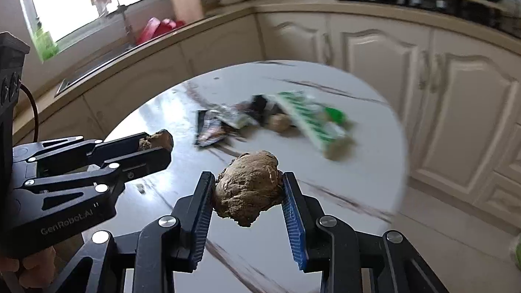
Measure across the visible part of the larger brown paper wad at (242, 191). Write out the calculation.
Real size ≈ 3.8 cm
Edge pixels: (216, 211), (277, 166)
Size in pixels = sqrt((277 - 216)^2 + (211 - 166)^2) = 76 px
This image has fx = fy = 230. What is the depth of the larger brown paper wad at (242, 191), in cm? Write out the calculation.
Depth = focal length * real size / size in pixels = 230 * 3.8 / 76 = 11.5 cm
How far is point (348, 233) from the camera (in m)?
0.067
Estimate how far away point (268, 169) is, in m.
0.112
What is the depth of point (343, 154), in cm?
26.0
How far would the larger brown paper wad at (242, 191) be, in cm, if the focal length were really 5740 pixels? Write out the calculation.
Depth = focal length * real size / size in pixels = 5740 * 3.8 / 76 = 287.0 cm
